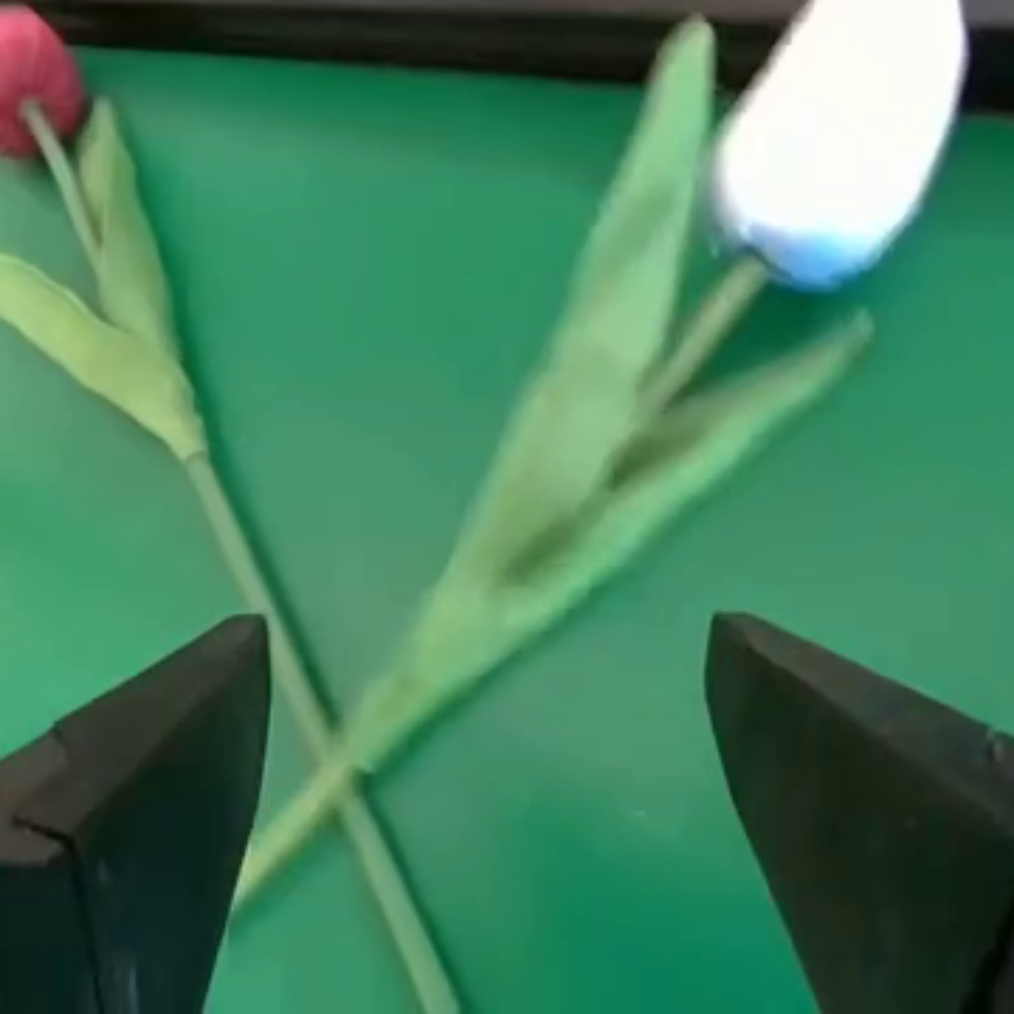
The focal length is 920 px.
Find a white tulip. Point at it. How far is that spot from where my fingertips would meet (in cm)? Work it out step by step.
Where the fingertips would meet: at (492, 654), depth ≈ 10.9 cm
White tulip: at (832, 128), depth ≈ 14.2 cm
Ahead = object depth − fingertip depth = 14.2 − 10.9 = 3.3 cm
Right of the fingertips ≈ 5.6 cm
Down from the fingertips ≈ -7.6 cm
Total distance = √(ahead² + right² + down²) = √(3.3² + 5.6² + (-7.6)²) = 10.0 cm
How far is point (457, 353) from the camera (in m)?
0.19
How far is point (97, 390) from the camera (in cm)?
21.7
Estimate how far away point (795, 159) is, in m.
0.14
